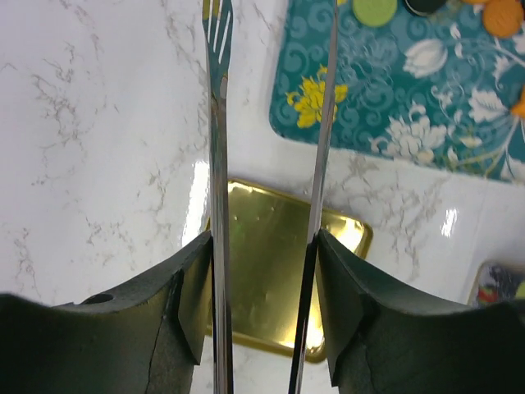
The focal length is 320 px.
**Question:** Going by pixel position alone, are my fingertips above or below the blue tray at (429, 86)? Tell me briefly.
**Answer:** The fingertips appear below the blue tray at (429, 86) in the camera image.

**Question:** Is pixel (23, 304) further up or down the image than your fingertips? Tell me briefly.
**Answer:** Pixel (23, 304) is further down in the image.

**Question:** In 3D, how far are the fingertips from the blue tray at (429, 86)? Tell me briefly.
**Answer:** Straight-line range from the fingertips to the blue tray at (429, 86): 29.2cm.

